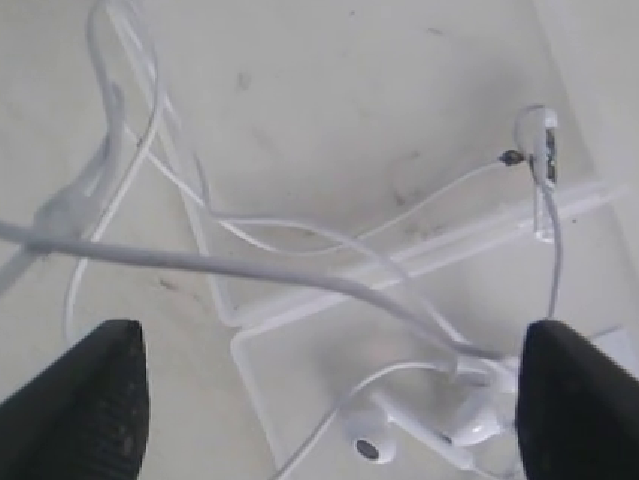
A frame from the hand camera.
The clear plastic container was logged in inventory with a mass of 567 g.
Give me the range from the camera to the spot @ (x=363, y=35). Use centimeters. A rough figure will do. Answer in a sentence.

The spot @ (x=363, y=35) is at a depth of 20 cm.

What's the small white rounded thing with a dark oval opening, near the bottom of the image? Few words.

An earbud

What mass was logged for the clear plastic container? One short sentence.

The clear plastic container's logged mass is 567 g.

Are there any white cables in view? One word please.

Yes

Need depth of the spot at pixel (x=427, y=449) from the camera. Use centimeters. A rough figure will do. Answer in a sentence.

The photo places the spot at pixel (x=427, y=449) at a depth of 21 cm.

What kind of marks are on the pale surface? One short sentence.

It has a few faint, dark smudges scattered across it.

the depth at the spot @ (x=544, y=138) in centimeters? A rough figure will do. Answer in a sentence.

The camera sees the spot @ (x=544, y=138) at a depth of 21 cm.

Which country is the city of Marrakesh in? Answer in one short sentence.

Marrakesh is in Morocco.

